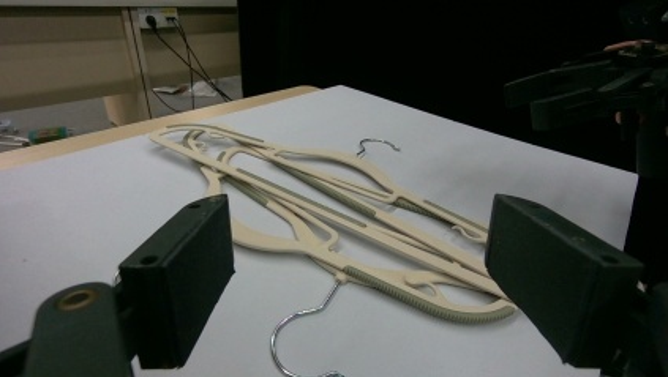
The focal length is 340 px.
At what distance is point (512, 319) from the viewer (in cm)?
24.1

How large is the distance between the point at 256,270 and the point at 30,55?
1641 millimetres

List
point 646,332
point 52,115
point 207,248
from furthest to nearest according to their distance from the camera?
point 52,115 > point 207,248 > point 646,332

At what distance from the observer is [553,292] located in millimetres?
76

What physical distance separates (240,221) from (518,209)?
25.5cm

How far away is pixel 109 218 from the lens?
0.298 meters

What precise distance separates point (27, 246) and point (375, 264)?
0.271 meters

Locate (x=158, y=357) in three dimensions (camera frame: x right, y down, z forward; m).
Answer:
(-0.035, 0.034, 0.068)

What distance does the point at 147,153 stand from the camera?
401 millimetres

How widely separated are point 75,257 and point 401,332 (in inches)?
9.70

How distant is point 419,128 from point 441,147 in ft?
0.213

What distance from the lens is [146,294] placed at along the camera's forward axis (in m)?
0.064

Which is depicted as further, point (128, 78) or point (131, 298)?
point (128, 78)

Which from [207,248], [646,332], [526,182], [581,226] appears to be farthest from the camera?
[526,182]

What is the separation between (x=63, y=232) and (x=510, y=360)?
34.7 cm

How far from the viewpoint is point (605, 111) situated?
25.9 cm

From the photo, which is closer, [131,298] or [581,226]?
[131,298]

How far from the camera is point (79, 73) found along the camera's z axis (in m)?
1.439

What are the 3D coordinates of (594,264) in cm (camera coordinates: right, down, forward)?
(5.0, 1.5, 6.5)

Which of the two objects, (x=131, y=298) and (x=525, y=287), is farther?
(x=525, y=287)

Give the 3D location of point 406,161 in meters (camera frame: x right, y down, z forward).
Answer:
(0.092, -0.034, 0.436)

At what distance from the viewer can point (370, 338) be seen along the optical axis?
21.7 cm

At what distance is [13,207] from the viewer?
302 mm
